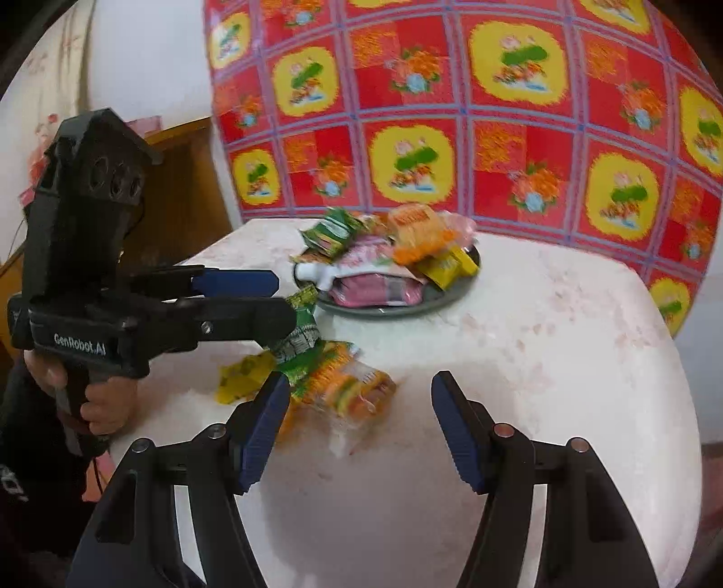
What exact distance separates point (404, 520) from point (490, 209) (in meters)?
0.348

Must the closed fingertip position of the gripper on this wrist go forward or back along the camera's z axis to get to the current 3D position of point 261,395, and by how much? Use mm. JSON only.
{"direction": "back", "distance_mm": 35}

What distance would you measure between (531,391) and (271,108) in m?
0.496

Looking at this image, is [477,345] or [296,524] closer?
[296,524]

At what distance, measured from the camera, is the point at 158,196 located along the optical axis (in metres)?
0.525

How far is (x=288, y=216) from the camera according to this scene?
481mm

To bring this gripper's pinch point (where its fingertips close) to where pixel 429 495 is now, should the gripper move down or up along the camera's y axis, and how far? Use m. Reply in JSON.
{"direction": "down", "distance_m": 0.055}

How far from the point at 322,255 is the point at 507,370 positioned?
0.604ft

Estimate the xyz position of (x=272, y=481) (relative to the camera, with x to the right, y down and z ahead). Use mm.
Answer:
(-48, 94, 119)

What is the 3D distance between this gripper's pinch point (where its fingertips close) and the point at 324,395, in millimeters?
26

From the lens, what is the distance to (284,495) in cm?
11.3

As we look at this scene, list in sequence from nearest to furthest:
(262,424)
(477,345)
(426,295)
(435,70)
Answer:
1. (262,424)
2. (477,345)
3. (426,295)
4. (435,70)

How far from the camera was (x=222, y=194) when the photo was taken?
51.8 centimetres

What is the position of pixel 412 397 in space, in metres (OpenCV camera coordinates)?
(0.029, 0.055, 0.155)

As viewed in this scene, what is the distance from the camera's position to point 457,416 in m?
0.084

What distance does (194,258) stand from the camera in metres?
0.378

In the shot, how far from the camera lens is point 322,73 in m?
0.289

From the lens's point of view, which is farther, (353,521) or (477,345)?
(477,345)

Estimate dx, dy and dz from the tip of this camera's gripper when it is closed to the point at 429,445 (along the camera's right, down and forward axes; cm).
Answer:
(3.4, 3.8, -0.1)

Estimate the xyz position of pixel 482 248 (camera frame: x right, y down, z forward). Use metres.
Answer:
(0.136, -0.063, 0.289)

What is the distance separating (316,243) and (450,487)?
0.216 metres

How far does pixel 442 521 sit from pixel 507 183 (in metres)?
0.349

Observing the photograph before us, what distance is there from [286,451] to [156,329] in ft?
0.313

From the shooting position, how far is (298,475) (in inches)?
4.82

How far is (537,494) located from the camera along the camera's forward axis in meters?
0.091

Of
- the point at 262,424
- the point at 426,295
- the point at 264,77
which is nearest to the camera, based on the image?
the point at 262,424
